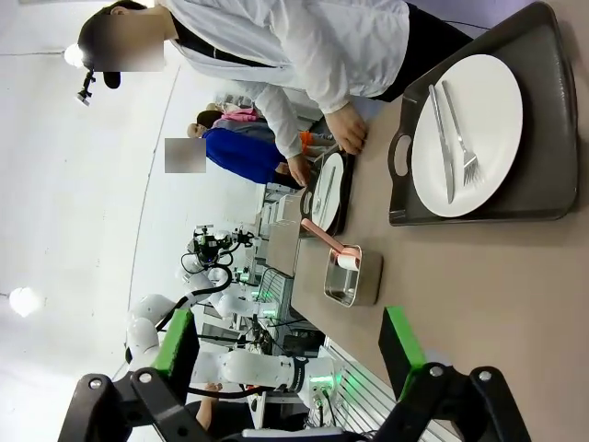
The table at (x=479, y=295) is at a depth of 0.39 meters.
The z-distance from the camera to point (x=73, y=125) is 4.10 meters.
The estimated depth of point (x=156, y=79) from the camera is 4.44 meters.
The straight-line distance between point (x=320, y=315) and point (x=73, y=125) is 4.98 meters.
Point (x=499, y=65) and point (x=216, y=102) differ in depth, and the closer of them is point (x=499, y=65).
